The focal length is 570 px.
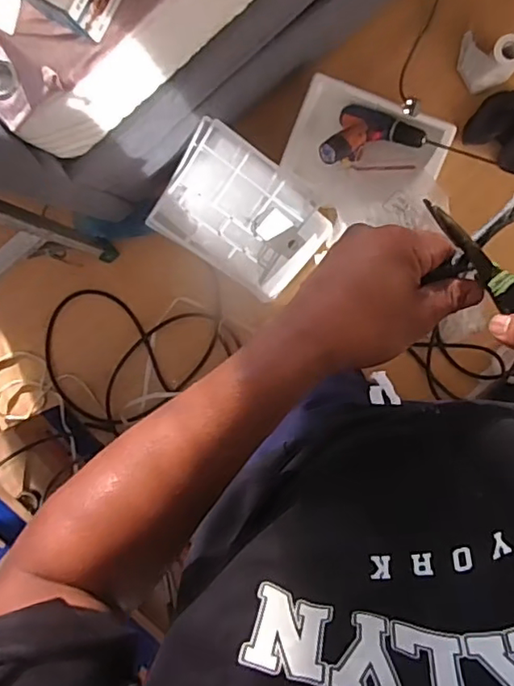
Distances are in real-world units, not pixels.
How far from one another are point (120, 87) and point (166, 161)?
0.246m

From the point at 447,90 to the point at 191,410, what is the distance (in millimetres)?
1207

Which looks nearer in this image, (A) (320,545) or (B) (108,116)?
(A) (320,545)

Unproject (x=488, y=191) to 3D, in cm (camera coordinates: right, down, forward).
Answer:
(53.5, -35.0, 127.2)

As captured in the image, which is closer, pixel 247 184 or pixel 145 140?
pixel 145 140

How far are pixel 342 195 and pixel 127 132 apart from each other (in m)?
0.461

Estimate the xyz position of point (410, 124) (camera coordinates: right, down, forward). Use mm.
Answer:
(335, -473, 1206)

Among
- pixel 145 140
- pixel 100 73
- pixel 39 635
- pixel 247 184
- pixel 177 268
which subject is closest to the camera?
pixel 39 635

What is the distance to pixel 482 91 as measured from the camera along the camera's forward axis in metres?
1.257

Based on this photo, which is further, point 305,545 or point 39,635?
point 305,545

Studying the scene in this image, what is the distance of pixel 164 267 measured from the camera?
145.7cm

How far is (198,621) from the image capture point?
0.277m

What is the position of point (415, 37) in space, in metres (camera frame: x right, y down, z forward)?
(0.357, -0.681, 1.237)

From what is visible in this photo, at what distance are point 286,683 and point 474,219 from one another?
1264 millimetres

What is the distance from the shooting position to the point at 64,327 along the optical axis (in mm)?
1469

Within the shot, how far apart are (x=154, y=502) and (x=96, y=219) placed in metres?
1.109

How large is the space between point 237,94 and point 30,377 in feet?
2.796

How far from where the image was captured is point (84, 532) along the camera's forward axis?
1.115ft

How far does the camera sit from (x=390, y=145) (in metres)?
1.242

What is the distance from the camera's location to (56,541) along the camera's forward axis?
13.51 inches

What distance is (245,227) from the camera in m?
1.280

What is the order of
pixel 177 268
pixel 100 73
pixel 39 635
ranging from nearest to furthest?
pixel 39 635 < pixel 100 73 < pixel 177 268

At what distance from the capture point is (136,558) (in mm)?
363
